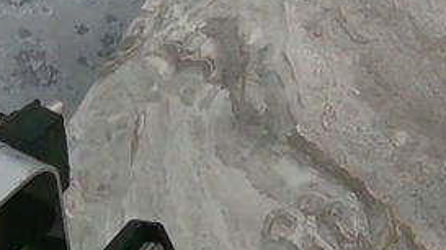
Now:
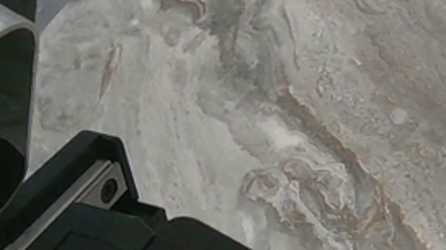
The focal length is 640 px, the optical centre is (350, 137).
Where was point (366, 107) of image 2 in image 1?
[369, 133]
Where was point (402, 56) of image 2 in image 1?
[397, 79]
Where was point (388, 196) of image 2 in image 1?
[398, 218]
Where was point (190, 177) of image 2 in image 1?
[217, 227]
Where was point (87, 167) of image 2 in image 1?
moved
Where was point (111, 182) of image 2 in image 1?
moved
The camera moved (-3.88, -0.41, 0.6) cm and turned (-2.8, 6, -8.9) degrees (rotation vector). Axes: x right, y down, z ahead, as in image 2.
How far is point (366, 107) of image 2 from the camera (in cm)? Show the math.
In image 1: (369, 133)
Lens distortion: small
Without the rotation = (369, 133) rotated by (2.8, -6, 8.9) degrees = (305, 100)
Parallax in x = 305 − 366 = -61 px
Pixels from centre = 305 − 350 = -45 px
Depth = (focal length × move right − pixels from centre × move ahead) / parallax = (640 × (-3.88) − (-45) × 0.6) / (-61) = (-2483.2 − (-27)) / (-61) = -2456.2 / (-61) = 40.3 cm
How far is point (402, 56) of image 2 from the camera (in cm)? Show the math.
In image 1: (397, 79)
Lens distortion: small
Without the rotation = (397, 79) rotated by (2.8, -6, 8.9) degrees = (341, 50)
Parallax in x = 341 − 402 = -61 px
Pixels from centre = 341 − 350 = -9 px
Depth = (focal length × move right − pixels from centre × move ahead) / parallax = (640 × (-3.88) − (-9) × 0.6) / (-61) = (-2483.2 − (-5.4)) / (-61) = -2477.8 / (-61) = 40.6 cm
